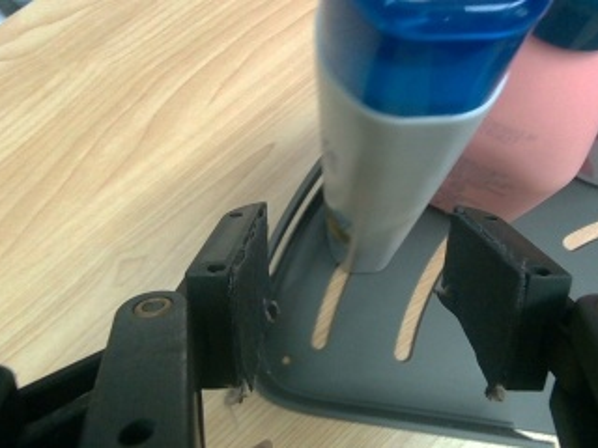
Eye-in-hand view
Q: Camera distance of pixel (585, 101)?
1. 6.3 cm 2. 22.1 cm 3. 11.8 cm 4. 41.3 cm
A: 3
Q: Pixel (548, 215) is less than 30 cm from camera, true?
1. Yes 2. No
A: 1
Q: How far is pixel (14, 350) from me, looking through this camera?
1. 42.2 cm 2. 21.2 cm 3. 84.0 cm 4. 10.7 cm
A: 2
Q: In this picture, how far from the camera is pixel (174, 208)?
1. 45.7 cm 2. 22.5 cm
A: 2
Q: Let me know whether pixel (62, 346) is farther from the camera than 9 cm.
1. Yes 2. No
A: 1
